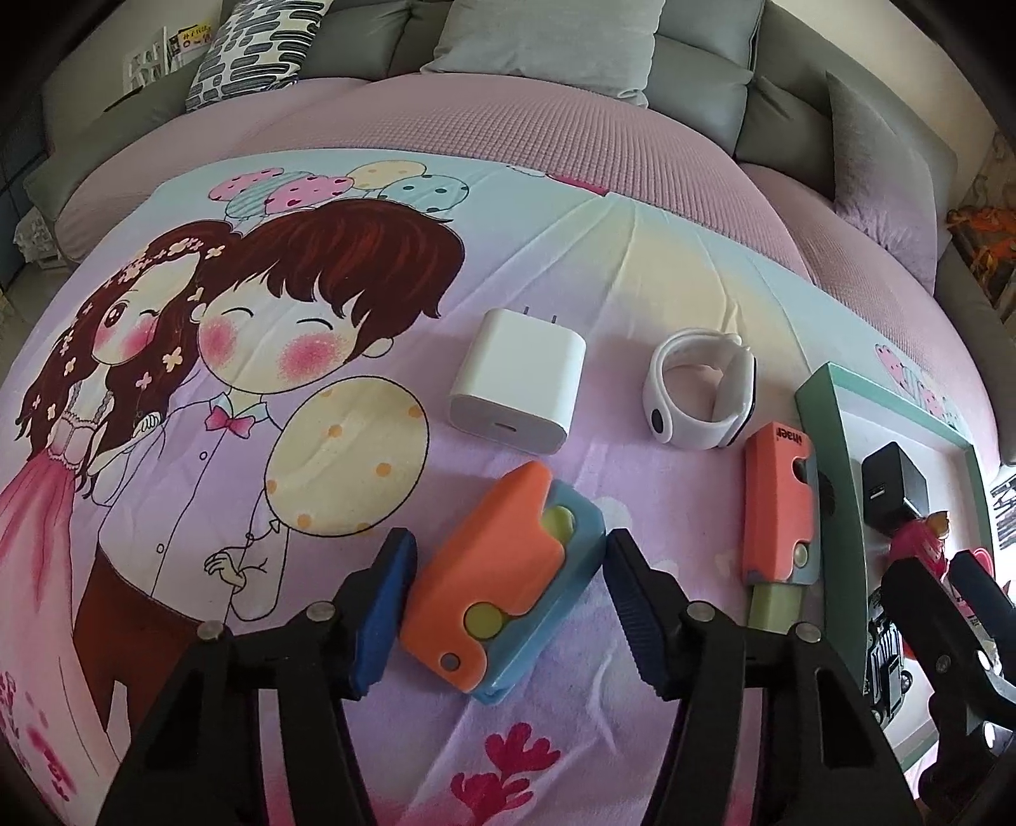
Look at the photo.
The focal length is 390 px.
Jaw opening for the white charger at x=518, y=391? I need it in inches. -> 1.6
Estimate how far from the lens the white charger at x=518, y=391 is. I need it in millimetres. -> 128
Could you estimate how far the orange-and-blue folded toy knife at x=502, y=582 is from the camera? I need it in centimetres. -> 10.1
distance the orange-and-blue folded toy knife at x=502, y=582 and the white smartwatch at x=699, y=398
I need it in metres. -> 0.127
